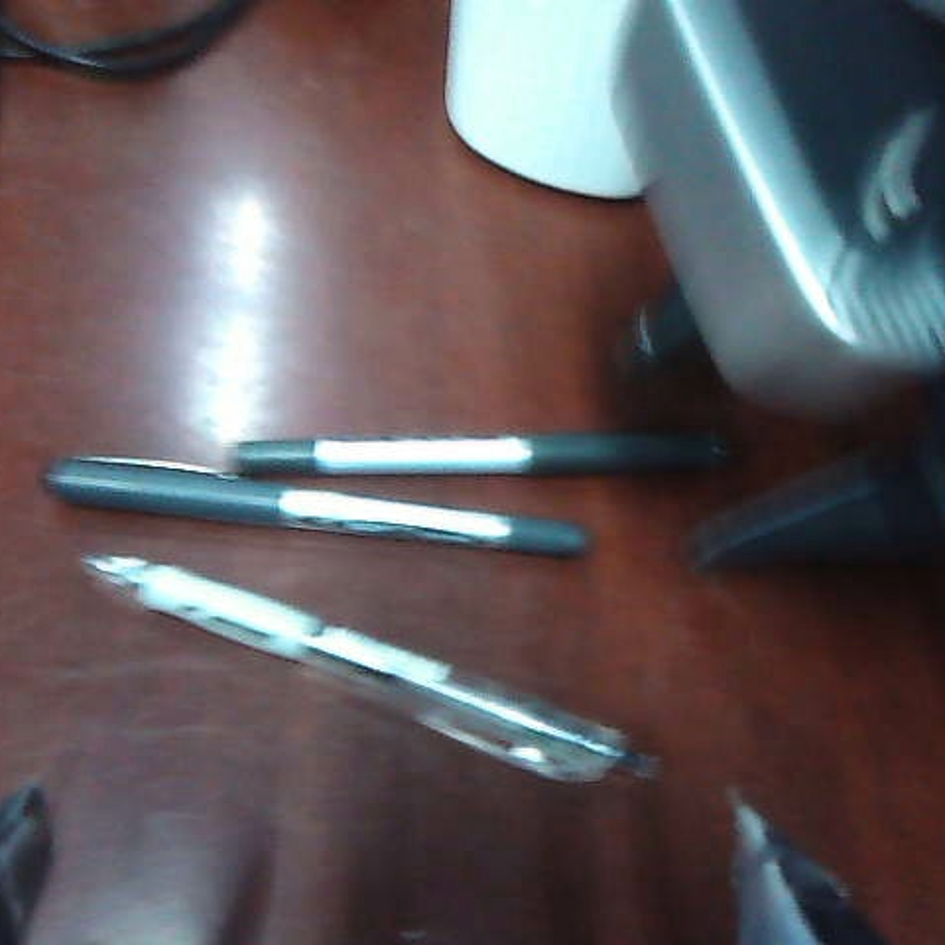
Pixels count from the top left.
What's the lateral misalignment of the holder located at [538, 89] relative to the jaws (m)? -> right 0.026
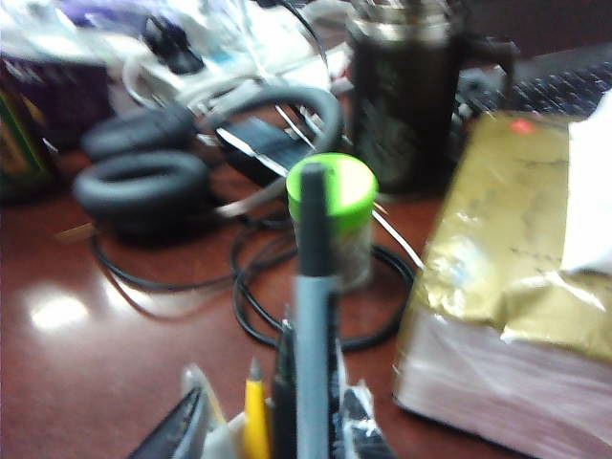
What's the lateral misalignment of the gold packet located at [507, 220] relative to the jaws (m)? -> right 0.094
